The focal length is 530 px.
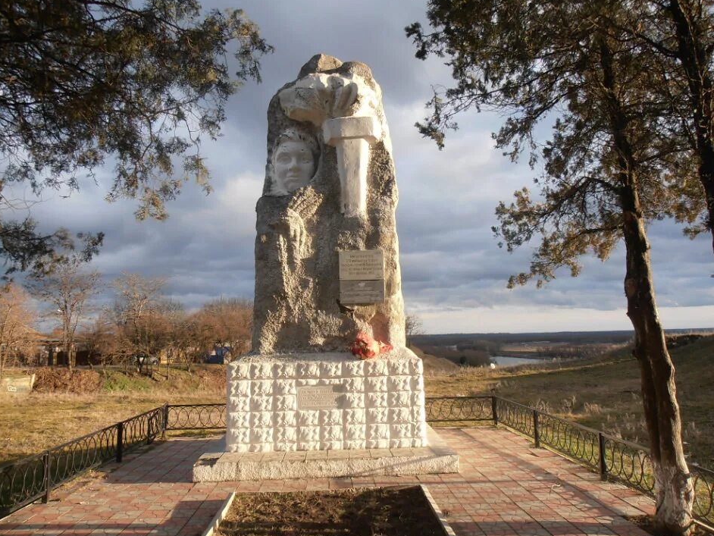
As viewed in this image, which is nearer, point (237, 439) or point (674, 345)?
point (237, 439)

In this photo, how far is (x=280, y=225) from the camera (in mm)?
7020

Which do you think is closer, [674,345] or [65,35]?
[65,35]

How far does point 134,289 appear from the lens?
29.8 metres

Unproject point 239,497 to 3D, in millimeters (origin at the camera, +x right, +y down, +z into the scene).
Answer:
(-1134, 2206, 5142)

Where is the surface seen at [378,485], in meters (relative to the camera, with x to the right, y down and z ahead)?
(0.23, 2.32, 5.73)

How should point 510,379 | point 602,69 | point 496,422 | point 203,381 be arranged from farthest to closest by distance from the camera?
point 203,381 → point 510,379 → point 496,422 → point 602,69

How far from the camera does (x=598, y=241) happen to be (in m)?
7.75

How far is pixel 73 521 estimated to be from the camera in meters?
4.93

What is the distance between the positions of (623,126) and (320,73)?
4.52 metres

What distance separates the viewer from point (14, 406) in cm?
1474

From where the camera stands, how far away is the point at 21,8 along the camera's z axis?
15.1 feet

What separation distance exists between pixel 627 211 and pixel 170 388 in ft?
80.0

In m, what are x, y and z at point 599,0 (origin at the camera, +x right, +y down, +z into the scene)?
(1.90, -2.10, 4.18)

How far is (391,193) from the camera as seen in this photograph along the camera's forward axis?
7339mm

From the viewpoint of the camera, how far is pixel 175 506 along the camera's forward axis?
5.32m

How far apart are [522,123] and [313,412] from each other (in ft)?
13.5

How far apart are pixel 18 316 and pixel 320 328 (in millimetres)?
24577

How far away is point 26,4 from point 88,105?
3.27 ft

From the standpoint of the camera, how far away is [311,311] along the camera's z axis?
7.01m

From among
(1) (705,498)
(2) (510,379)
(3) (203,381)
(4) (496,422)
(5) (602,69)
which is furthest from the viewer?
(3) (203,381)

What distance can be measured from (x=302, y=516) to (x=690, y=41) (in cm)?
496

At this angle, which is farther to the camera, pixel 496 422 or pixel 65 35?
pixel 496 422
